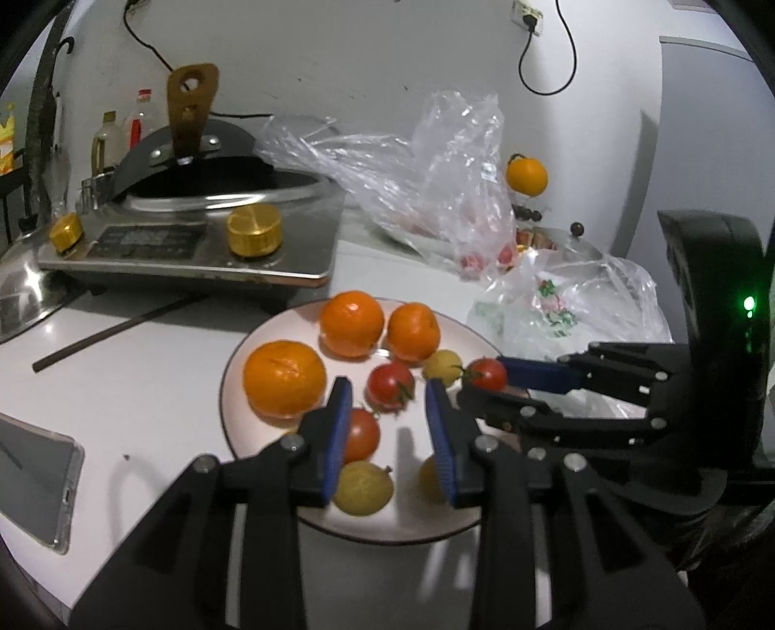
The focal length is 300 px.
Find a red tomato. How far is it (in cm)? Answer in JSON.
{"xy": [391, 381], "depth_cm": 15.8}
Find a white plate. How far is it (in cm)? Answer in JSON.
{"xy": [407, 519], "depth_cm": 11.0}
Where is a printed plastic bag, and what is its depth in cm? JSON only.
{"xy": [434, 191], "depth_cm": 35.4}
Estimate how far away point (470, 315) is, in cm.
29.2
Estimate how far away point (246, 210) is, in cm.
17.5
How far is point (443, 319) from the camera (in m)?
0.224
